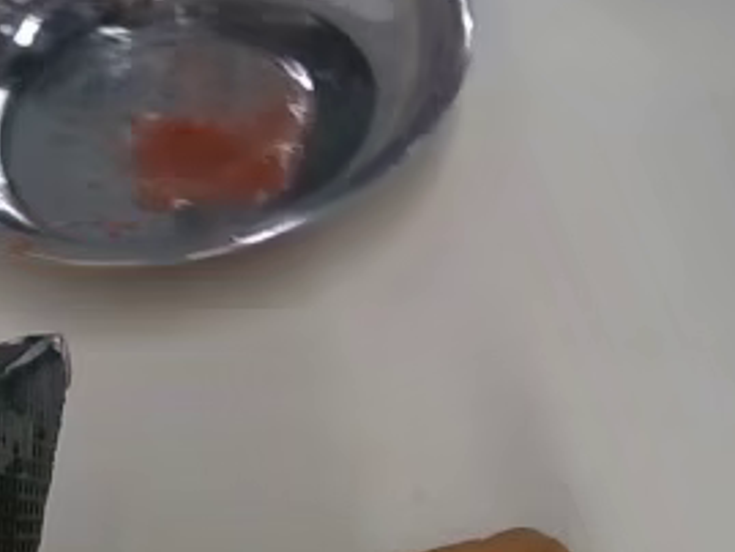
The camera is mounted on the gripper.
- i need the depth for the spot at 99,318
- 23.6cm.
- For the spot at 206,34 and the spot at 564,310, how much farther from the camera is the first?
- 6.2cm.
- How far is the spot at 719,176 from where the picture was taken?
- 24.4cm.
